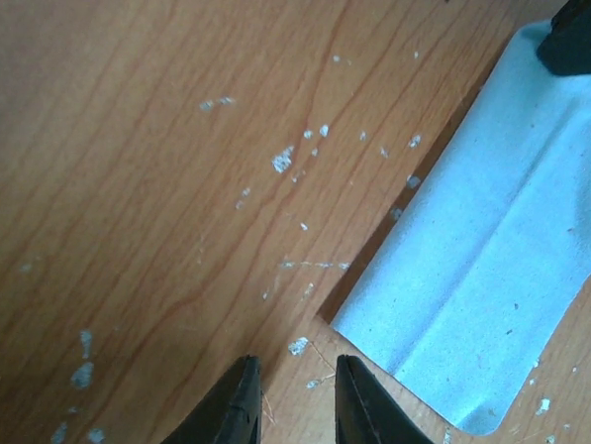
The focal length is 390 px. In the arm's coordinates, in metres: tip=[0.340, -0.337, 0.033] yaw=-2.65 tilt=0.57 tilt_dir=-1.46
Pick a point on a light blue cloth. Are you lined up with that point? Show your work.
Light blue cloth: at (468, 287)
Going straight down, the gripper lands at: (282, 362)
Gap right in the image ≈ 0.063 m
Gap up in the image ≈ 0.022 m
Image right, in the arm's axes = (cos(yaw), sin(yaw)) = (cos(-2.65), sin(-2.65)) = (-0.882, -0.472)
Image up, in the arm's axes = (-sin(yaw), cos(yaw)) = (0.472, -0.882)
Move = gap right × image right + gap up × image up = 0.063 × (-0.882, -0.472) + 0.022 × (0.472, -0.882) = (-0.045, -0.049) m
Target = tip + move = (0.340, -0.337) + (-0.045, -0.049) = (0.295, -0.386) m
Length of the move = √((-0.045)² + (-0.049)²) = 0.067 m
Lined up (within 0.02 m)? 0.067 ≥ 0.02, so no
